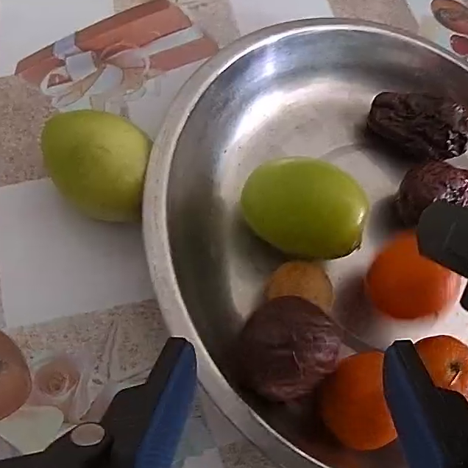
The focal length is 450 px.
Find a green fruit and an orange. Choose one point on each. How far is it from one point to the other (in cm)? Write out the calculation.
Green fruit: at (299, 204), depth ≈ 16.7 cm
Orange: at (406, 283), depth ≈ 16.9 cm
Offset across the image ≈ 5.1 cm
Depth offset = 16.9 − 16.7 = 0.2 cm
Distance = √(offset across the image² + depth offset²) = √(5.1² + 0.2²) = 5.1 cm
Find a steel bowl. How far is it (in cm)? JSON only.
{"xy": [291, 87], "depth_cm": 21.7}
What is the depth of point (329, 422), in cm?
15.0
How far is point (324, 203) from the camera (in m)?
0.166
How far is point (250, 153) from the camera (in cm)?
20.3
